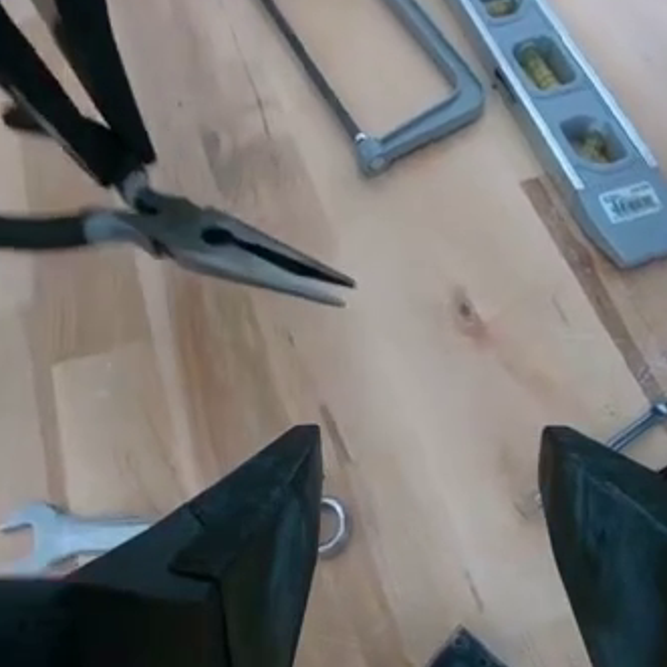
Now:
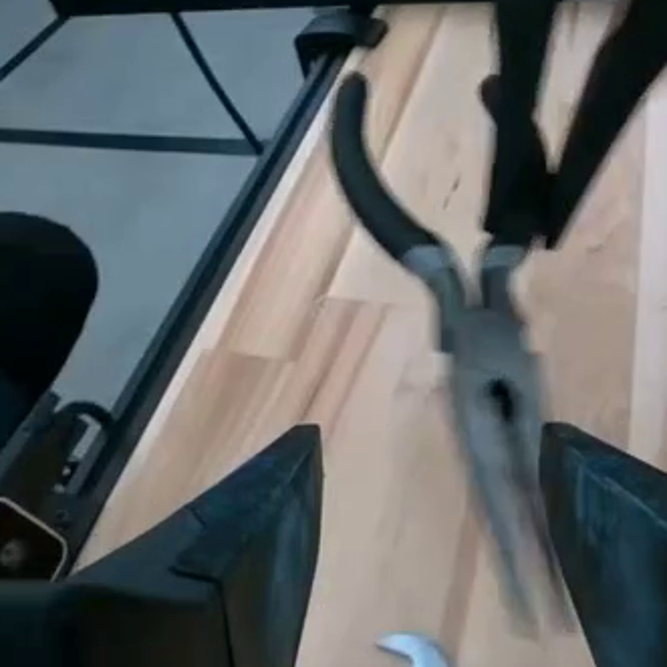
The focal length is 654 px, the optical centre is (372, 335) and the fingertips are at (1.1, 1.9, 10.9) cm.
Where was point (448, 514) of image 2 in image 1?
[26, 403]
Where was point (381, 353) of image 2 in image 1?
out of view
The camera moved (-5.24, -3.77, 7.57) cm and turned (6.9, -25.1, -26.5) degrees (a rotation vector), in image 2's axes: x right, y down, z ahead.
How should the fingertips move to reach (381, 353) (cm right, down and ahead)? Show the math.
Match in image 1: out of view, so can't triangulate
Depth by eye ≈ 27.2 cm
Right of the camera = (x - centre x) × depth / focal length = (381 - 372) × 27.2 / 654 = 0.4 cm
Down from the camera = (y - centre y) × depth / focal length = (353 - 335) × 27.2 / 654 = 0.7 cm
Offset = (right, down, depth) - fingertips = (0.4, 0.7, 27.2) - (1.1, 1.9, 10.9) = (-0.7, -1.2, 16.3) cm
Is that point where the fingertips would close? no
